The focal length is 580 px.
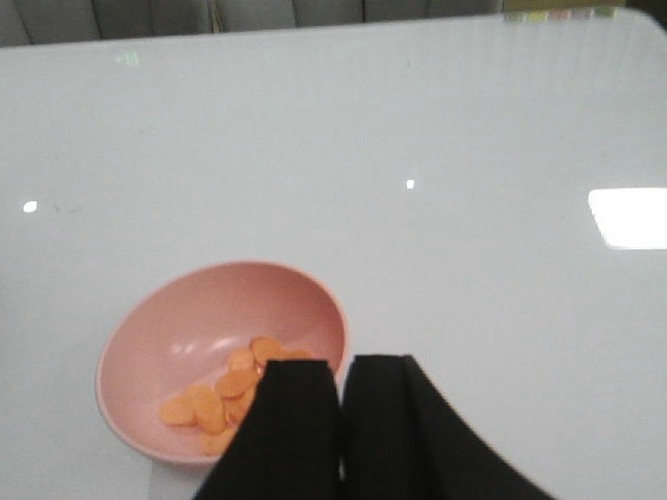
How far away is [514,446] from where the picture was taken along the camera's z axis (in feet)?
1.057

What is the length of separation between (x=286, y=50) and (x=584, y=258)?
479 millimetres

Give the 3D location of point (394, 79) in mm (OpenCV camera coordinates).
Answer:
(69, -194, 658)

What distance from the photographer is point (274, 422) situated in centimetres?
9.0

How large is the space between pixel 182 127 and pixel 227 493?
586mm

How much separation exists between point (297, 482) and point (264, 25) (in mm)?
1033

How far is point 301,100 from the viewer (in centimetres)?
63.9

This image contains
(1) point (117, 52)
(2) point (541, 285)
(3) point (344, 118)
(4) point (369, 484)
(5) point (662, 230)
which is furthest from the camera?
(1) point (117, 52)

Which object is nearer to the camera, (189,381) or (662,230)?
(189,381)

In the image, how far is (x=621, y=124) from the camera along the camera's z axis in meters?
0.553

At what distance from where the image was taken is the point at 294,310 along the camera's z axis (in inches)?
14.55

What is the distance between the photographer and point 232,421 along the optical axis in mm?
336

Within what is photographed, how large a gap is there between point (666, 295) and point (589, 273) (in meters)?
0.049

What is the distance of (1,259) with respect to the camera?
480 mm

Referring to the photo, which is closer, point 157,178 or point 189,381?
point 189,381

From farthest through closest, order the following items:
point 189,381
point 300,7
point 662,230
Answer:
point 300,7, point 662,230, point 189,381

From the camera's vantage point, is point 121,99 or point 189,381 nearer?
point 189,381

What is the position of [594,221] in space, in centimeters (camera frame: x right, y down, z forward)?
(20.3, -2.2, 45.6)

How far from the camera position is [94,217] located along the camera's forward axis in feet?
1.684

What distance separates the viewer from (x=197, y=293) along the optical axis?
367 millimetres

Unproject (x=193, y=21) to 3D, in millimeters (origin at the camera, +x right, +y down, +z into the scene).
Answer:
(-238, -388, 984)

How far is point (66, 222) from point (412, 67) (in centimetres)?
41.1

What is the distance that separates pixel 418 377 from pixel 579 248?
370 millimetres
